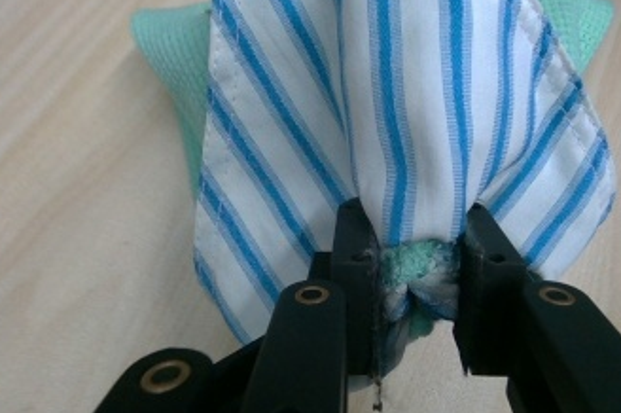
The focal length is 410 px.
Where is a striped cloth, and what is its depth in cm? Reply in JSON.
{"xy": [398, 99], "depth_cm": 8.2}
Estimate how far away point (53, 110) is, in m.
0.14
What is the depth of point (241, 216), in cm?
10.7
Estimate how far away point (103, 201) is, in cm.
13.6
